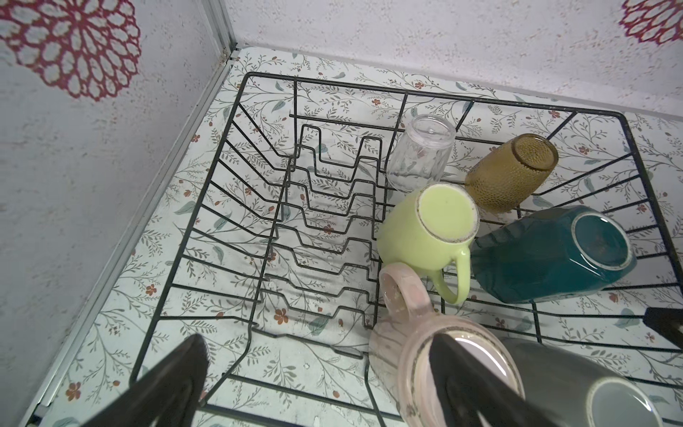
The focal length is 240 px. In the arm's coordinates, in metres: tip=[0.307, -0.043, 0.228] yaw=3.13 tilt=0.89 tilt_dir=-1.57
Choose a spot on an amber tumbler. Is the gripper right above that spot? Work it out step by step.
Amber tumbler: pixel (515, 168)
Going straight down, the gripper lands at: (322, 333)
Gap right in the picture ≈ 0.227 m
Gap up in the picture ≈ 0.162 m
Picture right, in the arm's axes = (cos(yaw), sin(yaw)) = (cos(3.13), sin(3.13)) = (-1.000, 0.012)
Picture up, in the arm's axes = (-sin(yaw), cos(yaw)) = (-0.012, -1.000)
Move = gap right × picture right + gap up × picture up = 0.227 × (-1.000, 0.012) + 0.162 × (-0.012, -1.000) = (-0.229, -0.159) m
Target = tip + move = (0.307, -0.043) + (-0.229, -0.159) = (0.078, -0.202) m
Distance to move = √((-0.229)² + (-0.159)²) = 0.279 m
Lined up (within 0.02 m)? 0.279 ≥ 0.02, so no
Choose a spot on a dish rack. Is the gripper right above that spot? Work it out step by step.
Dish rack: pixel (278, 257)
Going straight down, the gripper lands at: (322, 333)
Gap right in the picture ≈ -0.060 m
Gap up in the picture ≈ 0.091 m
Picture right, in the arm's axes = (cos(yaw), sin(yaw)) = (cos(3.13), sin(3.13)) = (-1.000, 0.012)
Picture up, in the arm's axes = (-sin(yaw), cos(yaw)) = (-0.012, -1.000)
Move = gap right × picture right + gap up × picture up = -0.060 × (-1.000, 0.012) + 0.091 × (-0.012, -1.000) = (0.059, -0.092) m
Target = tip + move = (0.307, -0.043) + (0.059, -0.092) = (0.366, -0.135) m
Distance to move = √(0.059² + (-0.092)²) = 0.109 m
Lined up (within 0.02 m)? 0.109 ≥ 0.02, so no
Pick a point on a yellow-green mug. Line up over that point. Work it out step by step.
Yellow-green mug: pixel (428, 230)
Going straight down, the gripper lands at: (322, 333)
Gap right in the picture ≈ 0.096 m
Gap up in the picture ≈ 0.079 m
Picture right, in the arm's axes = (cos(yaw), sin(yaw)) = (cos(3.13), sin(3.13)) = (-1.000, 0.012)
Picture up, in the arm's axes = (-sin(yaw), cos(yaw)) = (-0.012, -1.000)
Move = gap right × picture right + gap up × picture up = 0.096 × (-1.000, 0.012) + 0.079 × (-0.012, -1.000) = (-0.097, -0.078) m
Target = tip + move = (0.307, -0.043) + (-0.097, -0.078) = (0.210, -0.121) m
Distance to move = √((-0.097)² + (-0.078)²) = 0.124 m
Lined up before moving (within 0.02 m)? 0.124 ≥ 0.02, so no
